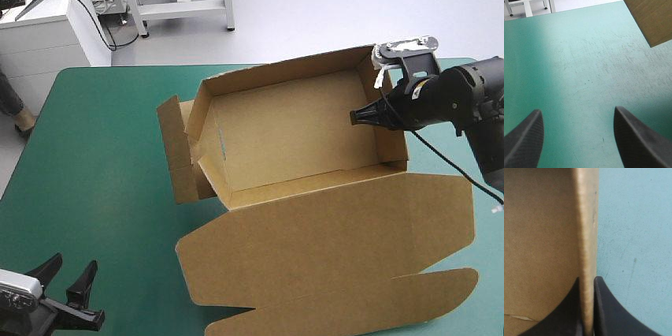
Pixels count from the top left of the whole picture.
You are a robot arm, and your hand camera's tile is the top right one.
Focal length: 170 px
The planar move that aligns the end effector with the box located at (661, 18) is 11.6 cm to the right and 5.9 cm up.
Projected onto the approach axis, the distance from the fingertips to the box located at (661, 18) comes to 14.7 cm.
